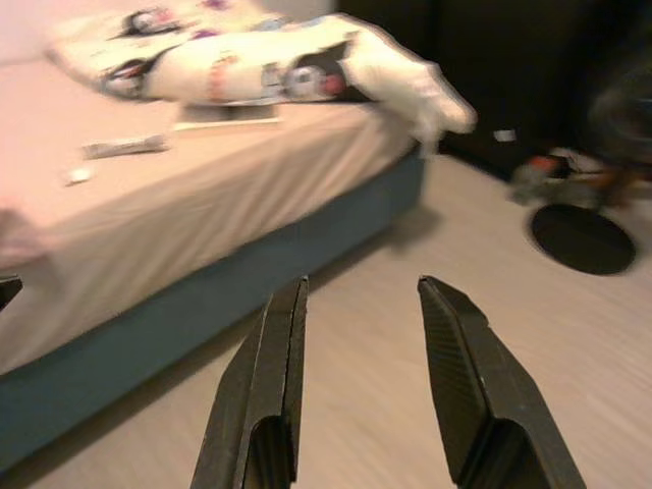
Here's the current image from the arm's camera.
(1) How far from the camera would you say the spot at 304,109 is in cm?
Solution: 80.6
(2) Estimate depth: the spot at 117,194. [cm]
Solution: 58.6
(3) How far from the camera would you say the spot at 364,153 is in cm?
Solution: 86.4
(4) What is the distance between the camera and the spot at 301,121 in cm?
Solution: 77.2
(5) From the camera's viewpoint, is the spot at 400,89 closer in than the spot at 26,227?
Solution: no
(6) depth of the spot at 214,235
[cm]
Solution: 69.1
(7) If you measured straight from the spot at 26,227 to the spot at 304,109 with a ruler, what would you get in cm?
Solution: 50.6
